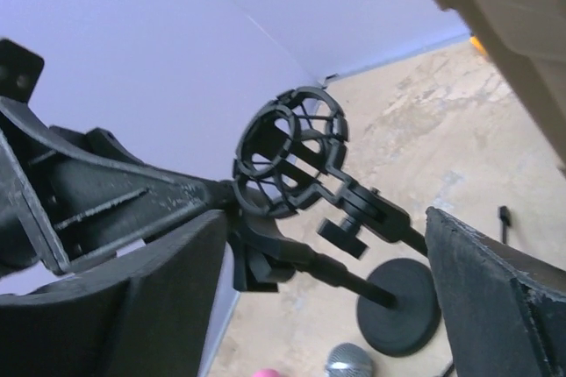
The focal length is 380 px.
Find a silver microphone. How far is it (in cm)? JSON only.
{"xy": [353, 359], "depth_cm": 40.2}
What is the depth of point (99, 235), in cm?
21.4
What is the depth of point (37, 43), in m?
0.539
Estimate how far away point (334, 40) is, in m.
0.752
